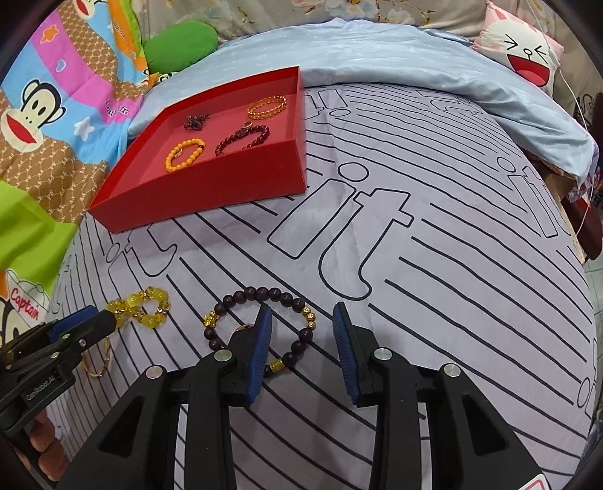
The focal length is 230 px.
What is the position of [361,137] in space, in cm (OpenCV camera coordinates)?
(6.0, -11.8, 21.1)

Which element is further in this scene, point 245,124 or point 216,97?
point 216,97

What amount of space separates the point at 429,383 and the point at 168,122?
461 millimetres

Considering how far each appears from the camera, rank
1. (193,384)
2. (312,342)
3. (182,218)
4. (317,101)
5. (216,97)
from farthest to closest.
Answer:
(216,97) → (317,101) → (182,218) → (312,342) → (193,384)

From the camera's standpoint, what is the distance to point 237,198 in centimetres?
18.1

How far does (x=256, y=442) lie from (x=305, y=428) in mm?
31

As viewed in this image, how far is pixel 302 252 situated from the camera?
15.6cm

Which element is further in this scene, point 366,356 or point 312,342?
point 312,342

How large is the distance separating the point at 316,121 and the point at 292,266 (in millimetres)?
186

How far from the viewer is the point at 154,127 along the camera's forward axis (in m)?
0.28

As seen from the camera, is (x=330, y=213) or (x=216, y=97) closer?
(x=330, y=213)

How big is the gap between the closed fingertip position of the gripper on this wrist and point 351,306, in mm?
28

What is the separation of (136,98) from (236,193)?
610 mm

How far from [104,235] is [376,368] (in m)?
0.33

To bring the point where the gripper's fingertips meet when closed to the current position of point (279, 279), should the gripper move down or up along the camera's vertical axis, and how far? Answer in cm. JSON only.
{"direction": "up", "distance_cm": 2.0}

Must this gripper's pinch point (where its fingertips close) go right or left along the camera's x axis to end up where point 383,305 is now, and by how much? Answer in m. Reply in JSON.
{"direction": "right", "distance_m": 0.046}

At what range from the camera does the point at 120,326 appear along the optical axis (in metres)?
0.15

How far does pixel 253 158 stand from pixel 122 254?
17.8 centimetres

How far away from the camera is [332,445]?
9.3 centimetres

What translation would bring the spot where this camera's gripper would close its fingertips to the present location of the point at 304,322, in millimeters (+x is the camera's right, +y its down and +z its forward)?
(0, 3, 4)

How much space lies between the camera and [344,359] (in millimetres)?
89

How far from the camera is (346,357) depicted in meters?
0.08

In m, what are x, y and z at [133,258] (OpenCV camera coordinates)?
(-0.167, 0.004, 0.187)

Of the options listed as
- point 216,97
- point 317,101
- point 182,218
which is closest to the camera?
point 182,218

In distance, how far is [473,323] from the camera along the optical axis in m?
0.11

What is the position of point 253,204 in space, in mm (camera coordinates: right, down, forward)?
(-41, -40, 185)

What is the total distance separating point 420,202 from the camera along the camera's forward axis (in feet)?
0.52
